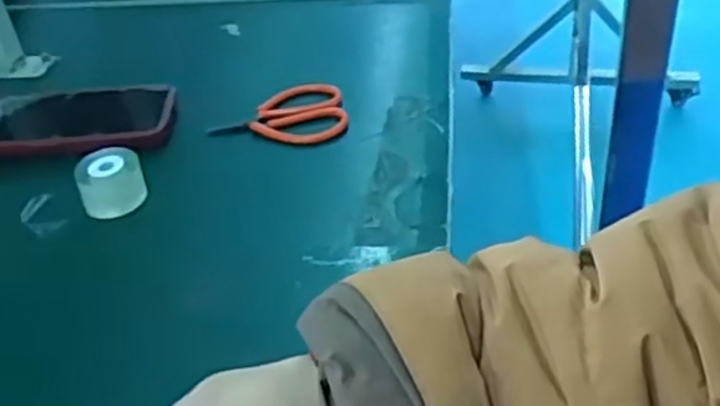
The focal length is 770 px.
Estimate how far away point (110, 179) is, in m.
0.57
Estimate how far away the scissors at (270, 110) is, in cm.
65.9
